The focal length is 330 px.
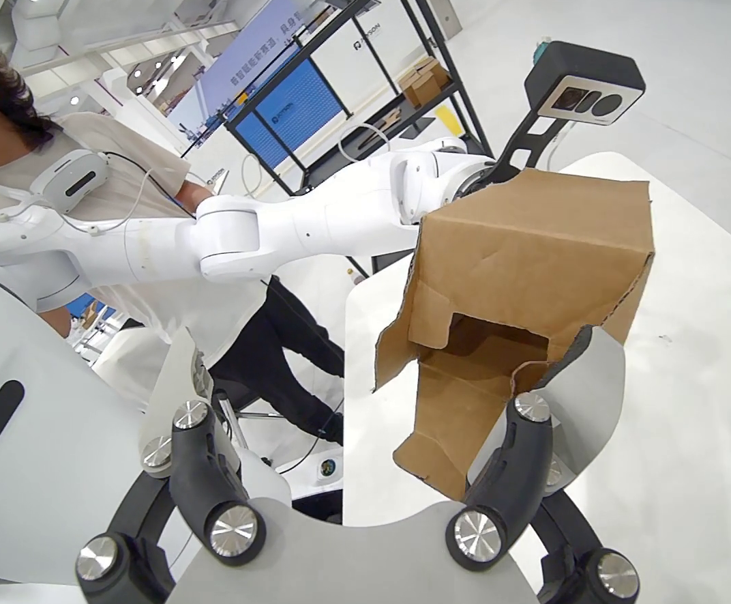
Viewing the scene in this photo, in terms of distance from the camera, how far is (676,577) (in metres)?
0.245

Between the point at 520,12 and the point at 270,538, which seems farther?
the point at 520,12

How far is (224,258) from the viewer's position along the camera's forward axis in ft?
1.529

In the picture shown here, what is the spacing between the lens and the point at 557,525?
0.078m

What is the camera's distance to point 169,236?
1.481 ft

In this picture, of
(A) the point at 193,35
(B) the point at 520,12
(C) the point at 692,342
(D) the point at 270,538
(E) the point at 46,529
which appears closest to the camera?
(D) the point at 270,538

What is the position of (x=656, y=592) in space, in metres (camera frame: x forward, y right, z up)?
(0.247, 0.247, -0.246)

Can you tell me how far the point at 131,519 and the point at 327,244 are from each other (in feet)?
1.353

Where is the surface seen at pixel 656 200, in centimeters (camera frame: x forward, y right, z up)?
(45.6, 41.8, 14.7)

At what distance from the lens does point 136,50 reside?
4.296m

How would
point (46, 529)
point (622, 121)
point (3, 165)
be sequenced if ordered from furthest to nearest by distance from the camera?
point (622, 121), point (3, 165), point (46, 529)

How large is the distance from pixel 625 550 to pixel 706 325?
0.249 meters

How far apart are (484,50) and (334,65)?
1.497 meters

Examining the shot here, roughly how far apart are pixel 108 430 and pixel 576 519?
45.2cm

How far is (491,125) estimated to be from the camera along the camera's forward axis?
2.098 m

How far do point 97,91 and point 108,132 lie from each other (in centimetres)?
464.9

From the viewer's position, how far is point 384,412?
1.765 ft

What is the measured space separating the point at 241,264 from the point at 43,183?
0.446 meters

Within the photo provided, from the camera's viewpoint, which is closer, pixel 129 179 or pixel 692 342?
pixel 692 342

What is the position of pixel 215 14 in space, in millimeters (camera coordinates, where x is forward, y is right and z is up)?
(4814, -2266, 4285)

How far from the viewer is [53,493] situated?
11.80 inches

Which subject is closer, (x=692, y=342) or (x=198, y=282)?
(x=692, y=342)

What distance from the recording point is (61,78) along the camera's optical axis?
3.454 meters
